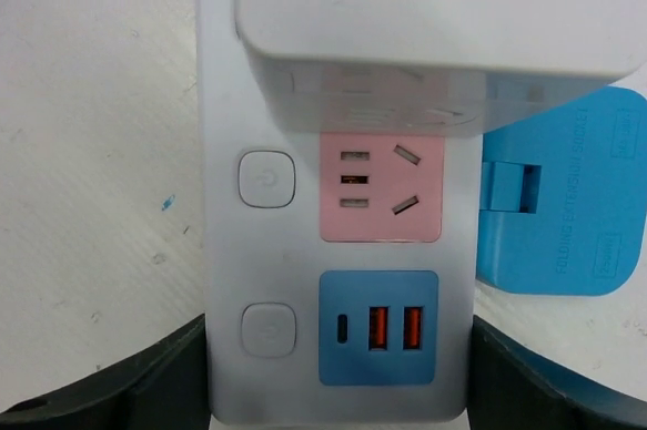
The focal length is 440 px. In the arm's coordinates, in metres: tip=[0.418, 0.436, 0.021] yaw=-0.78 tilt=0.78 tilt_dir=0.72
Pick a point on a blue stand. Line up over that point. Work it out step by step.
Blue stand: at (558, 200)
Going straight down, the gripper lands at: (341, 325)
Error right in the picture ≈ 0.065 m
Error up in the picture ≈ 0.042 m
Picture right, in the arm's axes = (cos(yaw), sin(yaw)) = (cos(-0.78), sin(-0.78)) = (0.711, -0.703)
Picture up, in the arm's axes = (-sin(yaw), cos(yaw)) = (0.703, 0.711)
Move = error right * picture right + error up * picture up = 0.065 * (0.711, -0.703) + 0.042 * (0.703, 0.711) = (0.076, -0.016) m
New position = tip + move = (0.418, 0.436) + (0.076, -0.016) = (0.494, 0.420) m
Length of the move = sqrt(0.076^2 + (-0.016)^2) = 0.078 m
Lined up already (within 0.02 m)? 0.078 >= 0.02, so no
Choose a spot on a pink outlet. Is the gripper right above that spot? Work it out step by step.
Pink outlet: at (378, 186)
Going straight down, the gripper lands at: (341, 325)
Error right in the picture ≈ 0.009 m
Error up in the picture ≈ 0.044 m
Picture right, in the arm's axes = (cos(yaw), sin(yaw)) = (cos(-0.78), sin(-0.78)) = (0.711, -0.703)
Picture up, in the arm's axes = (-sin(yaw), cos(yaw)) = (0.703, 0.711)
Move = error right * picture right + error up * picture up = 0.009 * (0.711, -0.703) + 0.044 * (0.703, 0.711) = (0.037, 0.025) m
New position = tip + move = (0.418, 0.436) + (0.037, 0.025) = (0.455, 0.461) m
Length of the move = sqrt(0.037^2 + 0.025^2) = 0.045 m
Lined up (within 0.02 m)? 0.045 >= 0.02, so no
